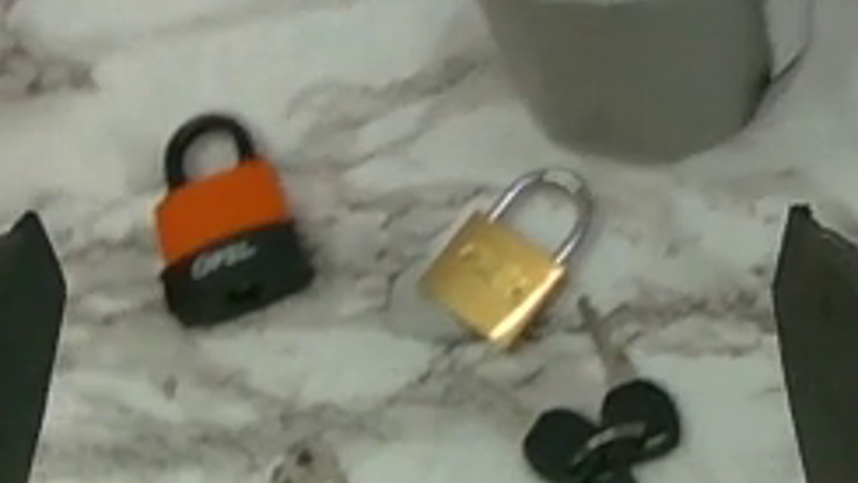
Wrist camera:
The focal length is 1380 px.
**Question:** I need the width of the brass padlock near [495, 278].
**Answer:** Around 1.4 inches.

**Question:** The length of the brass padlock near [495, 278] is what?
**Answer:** Around 2.4 inches.

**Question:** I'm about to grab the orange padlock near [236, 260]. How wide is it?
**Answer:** Around 1.6 inches.

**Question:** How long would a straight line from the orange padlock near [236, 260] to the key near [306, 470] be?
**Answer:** Around 2.6 inches.

